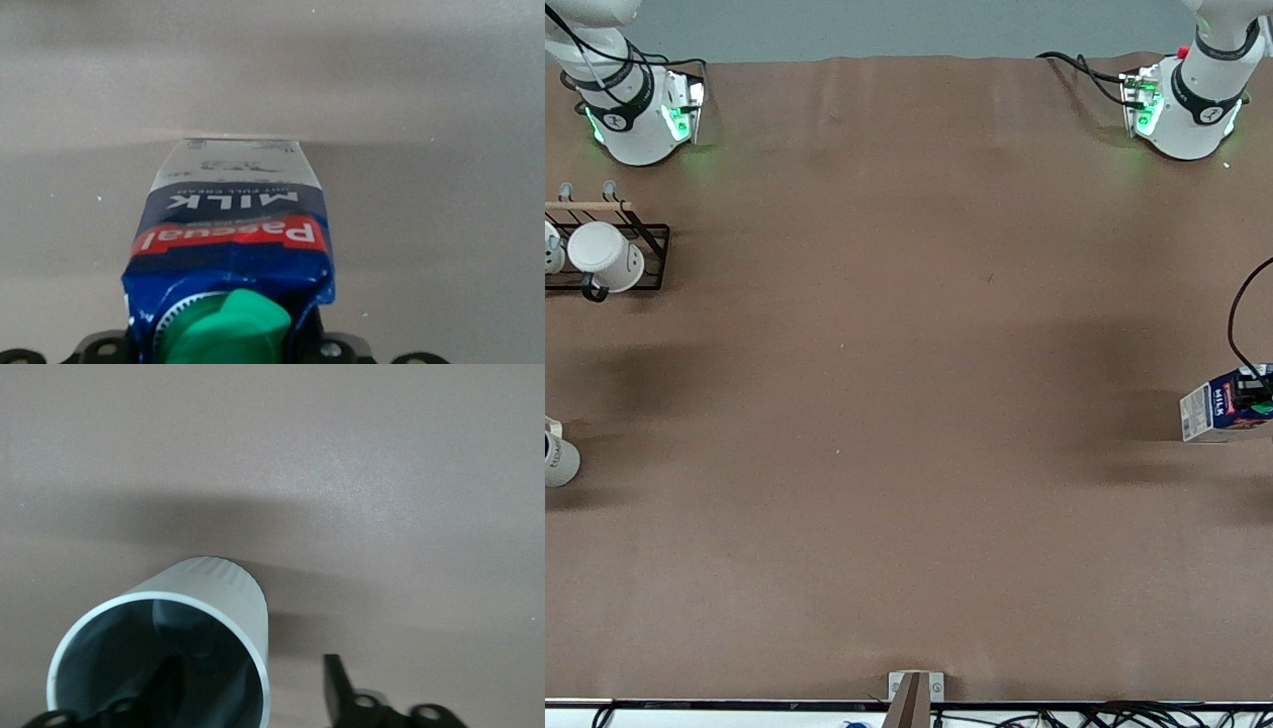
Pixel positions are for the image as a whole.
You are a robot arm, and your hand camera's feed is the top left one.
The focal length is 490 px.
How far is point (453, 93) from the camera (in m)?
0.299
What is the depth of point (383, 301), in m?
0.330
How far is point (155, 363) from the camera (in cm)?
11.8
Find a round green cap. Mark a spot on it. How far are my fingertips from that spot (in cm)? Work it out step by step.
Where the fingertips would meet: pixel (231, 329), depth ≈ 16.4 cm
Round green cap: pixel (223, 362), depth ≈ 11.5 cm
Forward = object depth - fingertip depth = 11.5 - 16.4 = -4.9 cm
Right of the fingertips ≈ 0.1 cm
Down from the fingertips ≈ -1.1 cm
Straight-line distance = √(forward² + right² + down²) = √((-4.9)² + 0.1² + (-1.1)²) = 5.0 cm
